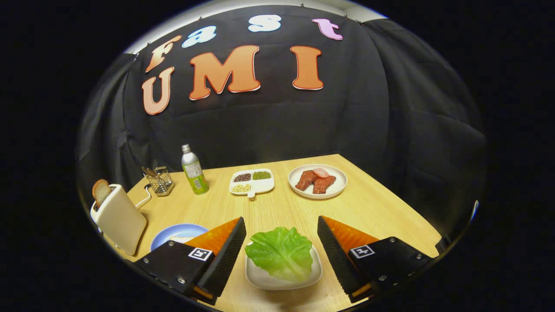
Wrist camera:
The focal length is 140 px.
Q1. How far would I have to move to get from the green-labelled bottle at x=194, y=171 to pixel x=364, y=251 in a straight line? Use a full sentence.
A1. In the real scene, the green-labelled bottle at x=194, y=171 and pixel x=364, y=251 are separated by 48.6cm, point to point.

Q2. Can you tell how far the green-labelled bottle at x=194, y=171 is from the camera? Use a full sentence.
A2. From the lens, the green-labelled bottle at x=194, y=171 is about 40.9cm away.

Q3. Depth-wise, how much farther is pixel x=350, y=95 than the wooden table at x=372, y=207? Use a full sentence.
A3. Relative to the wooden table at x=372, y=207, pixel x=350, y=95 is further back by 28.7cm.

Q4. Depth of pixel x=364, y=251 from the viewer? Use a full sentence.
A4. Pixel x=364, y=251 has a depth from the camera of 6.1cm.

